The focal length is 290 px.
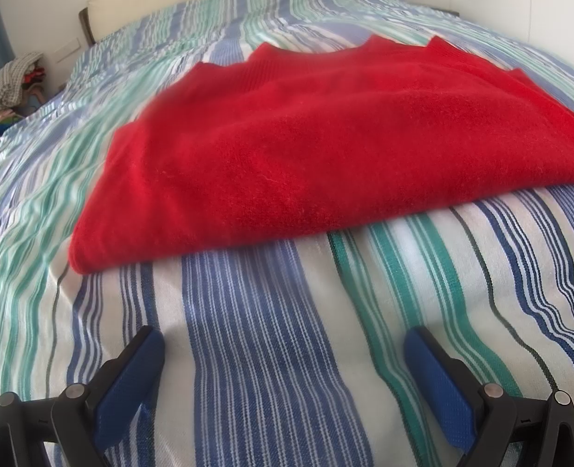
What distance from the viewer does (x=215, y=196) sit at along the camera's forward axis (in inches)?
4.62

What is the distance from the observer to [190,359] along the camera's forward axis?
0.092 metres

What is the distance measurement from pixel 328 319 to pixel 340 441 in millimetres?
43

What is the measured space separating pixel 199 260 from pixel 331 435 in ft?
0.282

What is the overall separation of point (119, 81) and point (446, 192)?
646 millimetres

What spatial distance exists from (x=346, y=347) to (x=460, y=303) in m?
0.049

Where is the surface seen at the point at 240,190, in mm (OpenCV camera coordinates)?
(-19, -18, 117)

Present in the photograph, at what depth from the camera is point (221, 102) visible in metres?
0.205

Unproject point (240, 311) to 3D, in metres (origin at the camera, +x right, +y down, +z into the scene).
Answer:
(-0.017, 0.029, 0.103)

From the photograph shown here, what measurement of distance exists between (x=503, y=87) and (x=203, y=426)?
309mm

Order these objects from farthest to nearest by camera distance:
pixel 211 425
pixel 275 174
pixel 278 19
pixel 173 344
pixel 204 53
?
1. pixel 278 19
2. pixel 204 53
3. pixel 275 174
4. pixel 173 344
5. pixel 211 425

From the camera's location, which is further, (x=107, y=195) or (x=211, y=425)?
(x=107, y=195)

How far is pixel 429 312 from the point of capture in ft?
0.317

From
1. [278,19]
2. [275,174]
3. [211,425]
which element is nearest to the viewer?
[211,425]

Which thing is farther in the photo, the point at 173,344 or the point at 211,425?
the point at 173,344

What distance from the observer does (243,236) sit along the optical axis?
114mm

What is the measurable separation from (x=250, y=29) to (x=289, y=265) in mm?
890

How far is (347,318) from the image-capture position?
0.321 ft

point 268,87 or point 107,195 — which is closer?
point 107,195

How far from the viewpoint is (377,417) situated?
73mm

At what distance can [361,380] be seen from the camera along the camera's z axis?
0.084 m

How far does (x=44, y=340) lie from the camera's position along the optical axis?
89 millimetres

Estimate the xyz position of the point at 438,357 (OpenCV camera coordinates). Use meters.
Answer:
(0.047, 0.038, 0.074)
